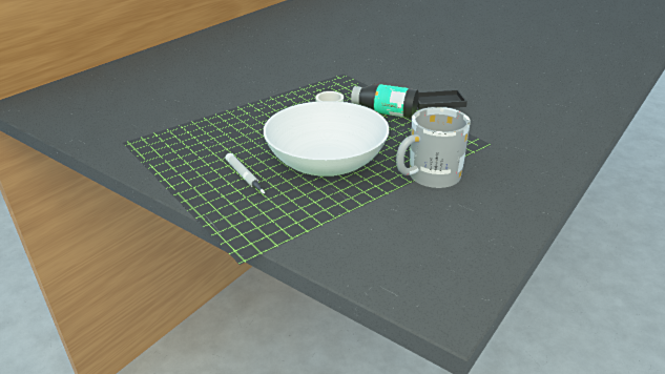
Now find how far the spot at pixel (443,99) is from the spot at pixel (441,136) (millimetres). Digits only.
293

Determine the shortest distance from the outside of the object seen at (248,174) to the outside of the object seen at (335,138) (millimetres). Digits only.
41

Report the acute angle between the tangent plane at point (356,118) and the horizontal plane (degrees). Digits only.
62

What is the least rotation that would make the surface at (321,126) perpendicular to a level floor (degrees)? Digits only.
43

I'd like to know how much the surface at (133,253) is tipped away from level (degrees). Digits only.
90

